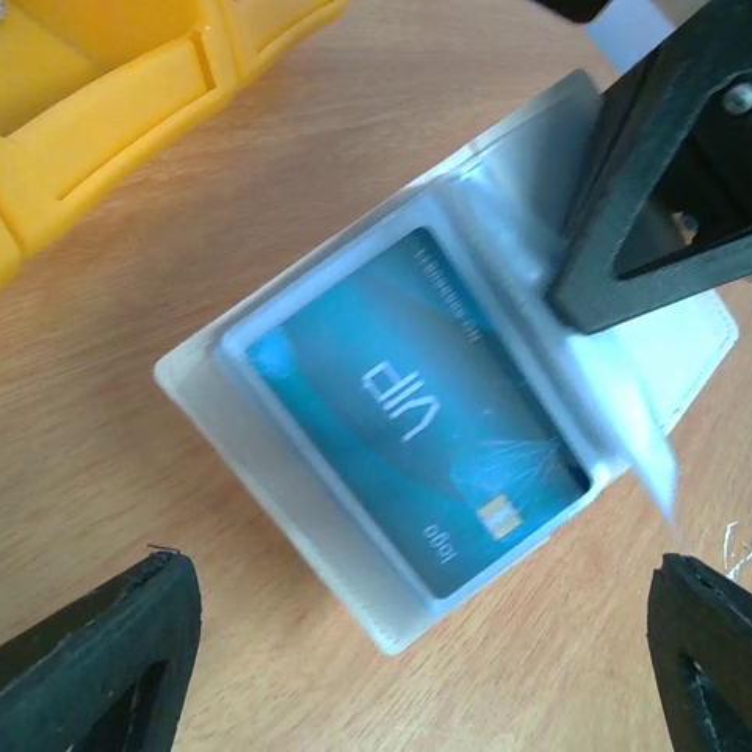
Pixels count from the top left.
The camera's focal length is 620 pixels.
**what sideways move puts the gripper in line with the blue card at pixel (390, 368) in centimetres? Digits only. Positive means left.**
0.9

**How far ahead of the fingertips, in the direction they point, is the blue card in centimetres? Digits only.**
6.9

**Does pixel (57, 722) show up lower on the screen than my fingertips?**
yes

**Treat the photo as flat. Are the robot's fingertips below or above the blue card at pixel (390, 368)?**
below

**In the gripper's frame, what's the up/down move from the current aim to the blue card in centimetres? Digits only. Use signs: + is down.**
-0.5

